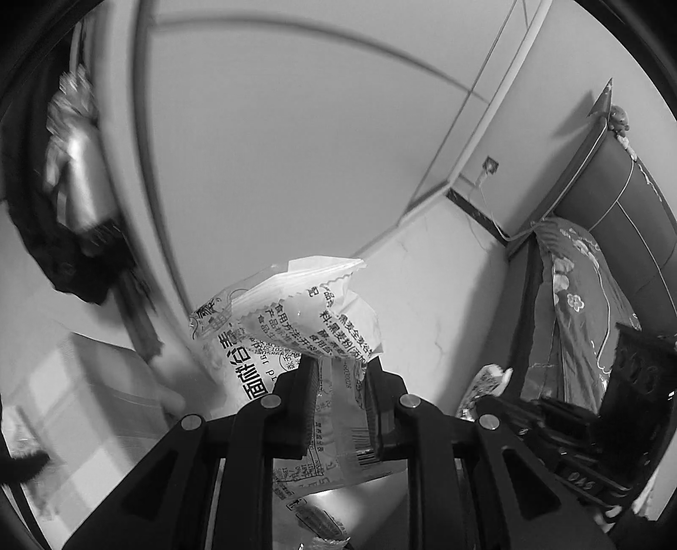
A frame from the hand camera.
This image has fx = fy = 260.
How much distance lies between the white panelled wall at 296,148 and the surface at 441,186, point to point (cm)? Straight line: 121.0cm.
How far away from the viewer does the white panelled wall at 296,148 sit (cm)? Approximately 25.2cm.
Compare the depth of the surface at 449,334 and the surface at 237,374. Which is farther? The surface at 449,334 is farther.
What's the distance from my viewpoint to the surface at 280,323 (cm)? Roughly 8.9cm from the viewpoint.
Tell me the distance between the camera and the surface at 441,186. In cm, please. The camera is 123.1cm from the surface at 441,186.
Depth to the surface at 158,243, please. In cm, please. The depth is 18.5cm.
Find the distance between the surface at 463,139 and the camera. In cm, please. The camera is 86.2cm from the surface at 463,139.
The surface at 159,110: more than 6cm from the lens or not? yes
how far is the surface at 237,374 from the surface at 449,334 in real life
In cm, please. Just about 87.1cm.
